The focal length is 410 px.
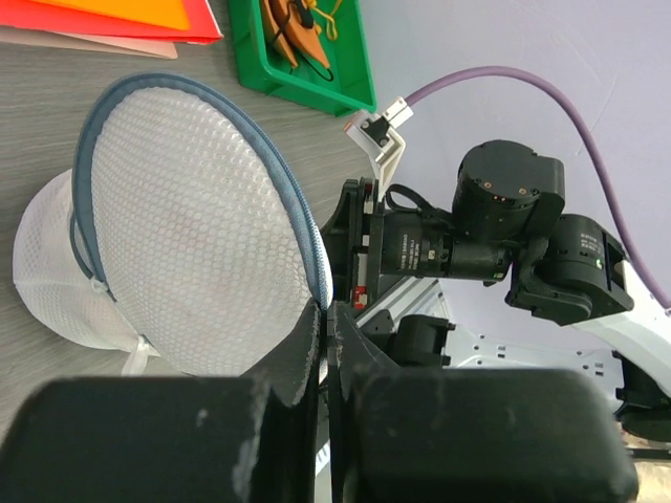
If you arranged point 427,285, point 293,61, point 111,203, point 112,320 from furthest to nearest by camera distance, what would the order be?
point 427,285, point 293,61, point 112,320, point 111,203

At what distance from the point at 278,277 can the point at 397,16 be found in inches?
29.07

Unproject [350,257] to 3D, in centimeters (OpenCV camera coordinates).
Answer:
(1.2, 0.3, 33.6)

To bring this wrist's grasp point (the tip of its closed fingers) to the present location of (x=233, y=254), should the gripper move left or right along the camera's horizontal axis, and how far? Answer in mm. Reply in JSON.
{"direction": "left", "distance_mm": 35}

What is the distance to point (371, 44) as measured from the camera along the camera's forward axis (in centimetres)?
77.3

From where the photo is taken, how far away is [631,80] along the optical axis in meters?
0.578

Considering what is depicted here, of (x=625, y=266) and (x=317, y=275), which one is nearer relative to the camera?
(x=317, y=275)

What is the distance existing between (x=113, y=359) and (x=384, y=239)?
26.2cm

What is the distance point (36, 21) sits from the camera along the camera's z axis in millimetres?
339

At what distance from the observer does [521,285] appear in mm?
313

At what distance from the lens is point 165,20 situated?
43.7 cm

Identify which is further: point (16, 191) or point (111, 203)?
point (16, 191)

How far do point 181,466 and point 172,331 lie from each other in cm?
16.8

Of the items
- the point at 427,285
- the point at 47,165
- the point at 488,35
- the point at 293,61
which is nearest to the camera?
the point at 47,165

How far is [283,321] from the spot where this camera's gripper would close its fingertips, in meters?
0.018

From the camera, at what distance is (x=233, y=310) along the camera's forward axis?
6.41 inches

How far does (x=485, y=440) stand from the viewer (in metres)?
0.030

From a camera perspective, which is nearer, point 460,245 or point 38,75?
point 460,245

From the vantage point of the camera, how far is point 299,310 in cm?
14.6

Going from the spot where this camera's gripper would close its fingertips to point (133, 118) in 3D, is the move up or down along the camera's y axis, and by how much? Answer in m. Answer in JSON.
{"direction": "up", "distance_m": 0.073}

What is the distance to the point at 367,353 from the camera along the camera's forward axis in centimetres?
8.9

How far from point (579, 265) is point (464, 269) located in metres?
0.084

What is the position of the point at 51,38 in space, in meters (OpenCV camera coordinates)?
(-0.257, -0.195, 0.368)

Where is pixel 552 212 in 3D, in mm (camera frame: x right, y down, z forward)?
(146, -28, 276)

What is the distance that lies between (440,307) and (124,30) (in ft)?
2.298

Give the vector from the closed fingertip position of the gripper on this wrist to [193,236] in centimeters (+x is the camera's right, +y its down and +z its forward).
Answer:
(-5.2, -2.5, 1.0)

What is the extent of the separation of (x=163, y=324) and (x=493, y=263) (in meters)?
0.248
